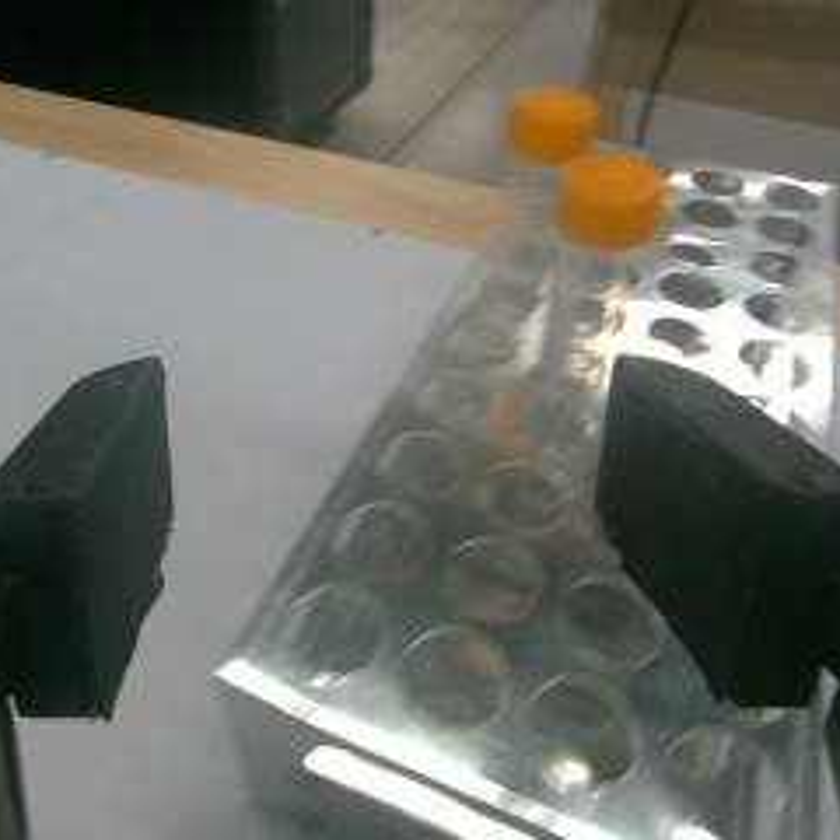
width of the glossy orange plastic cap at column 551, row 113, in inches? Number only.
0.8
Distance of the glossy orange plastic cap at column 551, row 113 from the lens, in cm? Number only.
17.7
